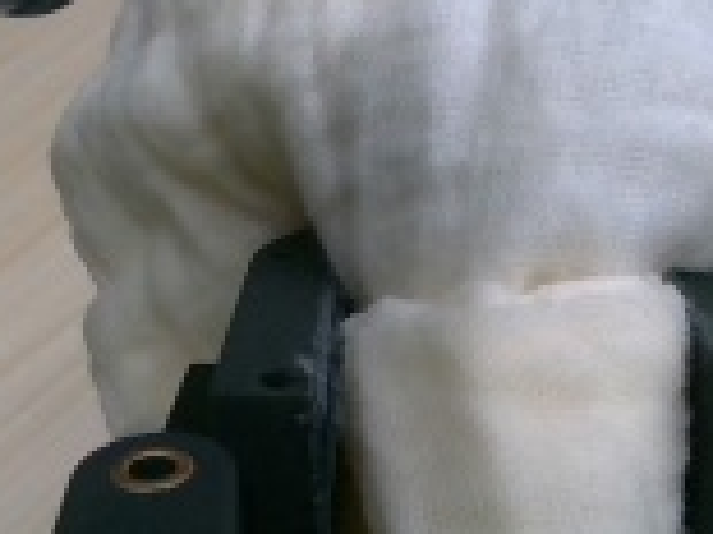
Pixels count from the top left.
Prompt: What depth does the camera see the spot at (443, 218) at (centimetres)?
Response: About 8.8 centimetres

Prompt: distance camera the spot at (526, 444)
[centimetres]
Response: About 8.0 centimetres

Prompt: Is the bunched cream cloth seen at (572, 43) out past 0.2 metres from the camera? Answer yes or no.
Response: No

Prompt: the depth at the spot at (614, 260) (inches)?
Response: About 3.4 inches

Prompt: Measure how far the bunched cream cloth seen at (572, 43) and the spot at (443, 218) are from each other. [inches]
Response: About 0.8 inches

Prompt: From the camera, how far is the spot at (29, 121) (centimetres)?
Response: About 40.7 centimetres

